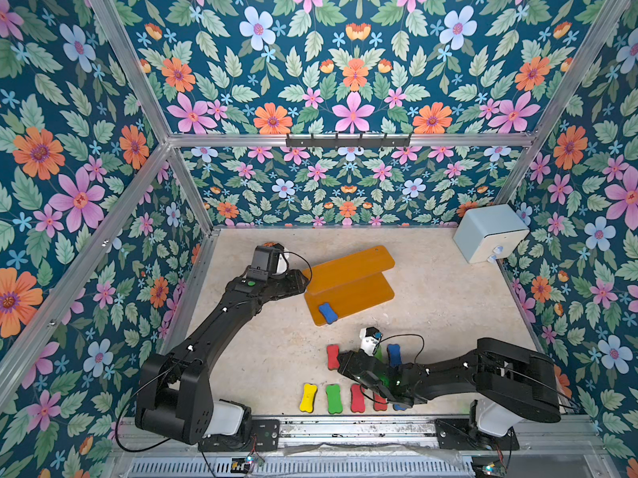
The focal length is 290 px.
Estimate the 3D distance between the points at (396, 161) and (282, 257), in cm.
59.6
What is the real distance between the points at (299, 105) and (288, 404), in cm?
86.4
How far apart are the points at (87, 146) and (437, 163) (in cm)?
101.7
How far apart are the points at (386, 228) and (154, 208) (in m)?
0.852
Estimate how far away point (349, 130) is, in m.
0.949
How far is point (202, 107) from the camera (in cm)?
89.0
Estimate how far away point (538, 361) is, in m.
0.479
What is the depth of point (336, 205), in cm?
119.2
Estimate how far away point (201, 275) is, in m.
1.101
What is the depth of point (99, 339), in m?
0.724
